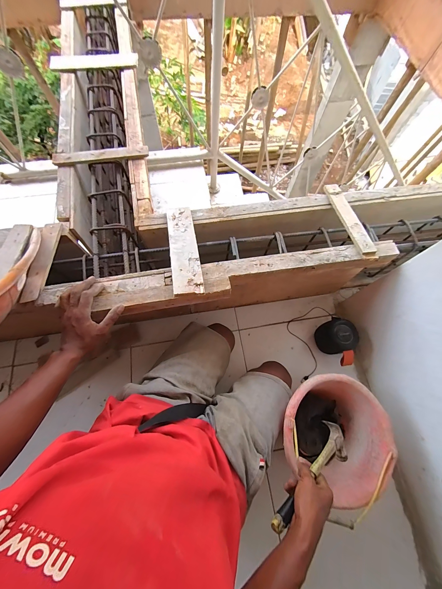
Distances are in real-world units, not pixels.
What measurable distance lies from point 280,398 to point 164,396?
31.4 cm

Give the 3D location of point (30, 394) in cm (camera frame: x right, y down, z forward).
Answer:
(-32.7, 17.1, 40.0)

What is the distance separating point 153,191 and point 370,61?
2.10m

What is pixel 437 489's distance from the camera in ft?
2.06

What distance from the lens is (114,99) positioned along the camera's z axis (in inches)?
37.07

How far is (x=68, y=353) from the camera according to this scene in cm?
47.9

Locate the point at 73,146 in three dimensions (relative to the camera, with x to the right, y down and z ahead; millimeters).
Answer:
(-493, -497, 780)

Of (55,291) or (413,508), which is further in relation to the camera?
(413,508)

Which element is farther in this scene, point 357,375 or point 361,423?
point 357,375

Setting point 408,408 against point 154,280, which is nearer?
point 154,280

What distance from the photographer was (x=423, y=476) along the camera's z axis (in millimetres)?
663

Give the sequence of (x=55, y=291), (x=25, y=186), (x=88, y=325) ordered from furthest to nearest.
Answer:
(x=25, y=186) > (x=55, y=291) > (x=88, y=325)

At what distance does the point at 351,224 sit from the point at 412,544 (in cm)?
93.9

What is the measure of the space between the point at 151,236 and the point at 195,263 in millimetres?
213

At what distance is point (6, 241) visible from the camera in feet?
1.94

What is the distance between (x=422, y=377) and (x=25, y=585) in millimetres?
808

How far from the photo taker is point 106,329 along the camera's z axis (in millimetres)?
516

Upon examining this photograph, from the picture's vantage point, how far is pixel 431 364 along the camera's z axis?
587mm

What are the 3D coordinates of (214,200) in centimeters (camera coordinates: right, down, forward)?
(-3.9, -60.7, 150.8)

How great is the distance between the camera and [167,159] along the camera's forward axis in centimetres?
131.1

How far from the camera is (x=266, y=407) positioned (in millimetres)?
602

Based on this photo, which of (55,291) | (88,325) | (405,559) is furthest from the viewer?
(405,559)

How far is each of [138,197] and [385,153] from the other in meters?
1.53
